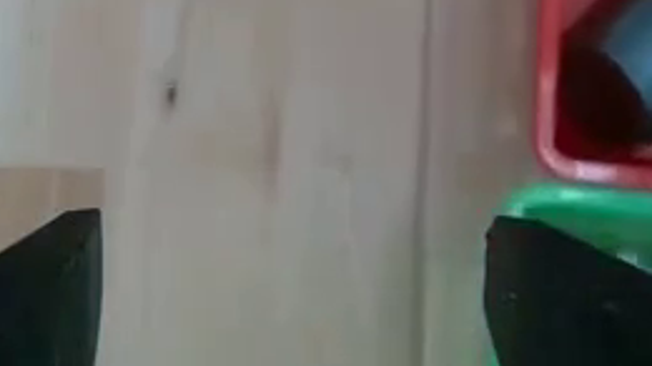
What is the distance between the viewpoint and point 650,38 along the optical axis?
0.205m

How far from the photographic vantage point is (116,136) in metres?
0.243

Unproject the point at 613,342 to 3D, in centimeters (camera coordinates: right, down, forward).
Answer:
(2.7, 1.5, 8.3)

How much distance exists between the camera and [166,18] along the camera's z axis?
24.7cm

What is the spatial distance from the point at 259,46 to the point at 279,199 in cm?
4.7

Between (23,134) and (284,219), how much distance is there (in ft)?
0.277

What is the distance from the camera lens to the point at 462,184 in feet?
0.803

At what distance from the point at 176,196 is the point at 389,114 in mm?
68

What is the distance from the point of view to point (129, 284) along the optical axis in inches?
9.44

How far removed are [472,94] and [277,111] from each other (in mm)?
58

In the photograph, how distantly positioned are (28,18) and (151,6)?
0.131ft

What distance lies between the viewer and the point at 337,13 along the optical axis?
0.248 meters

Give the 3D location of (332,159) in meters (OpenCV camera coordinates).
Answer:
(0.001, -0.007, 0.244)

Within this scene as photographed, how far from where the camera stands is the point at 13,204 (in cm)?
24.1

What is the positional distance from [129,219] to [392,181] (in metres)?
0.079

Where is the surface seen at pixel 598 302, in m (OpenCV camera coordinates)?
(0.026, 0.011, 0.085)

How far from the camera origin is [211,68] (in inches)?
9.68

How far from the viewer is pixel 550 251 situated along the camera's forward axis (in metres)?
0.096
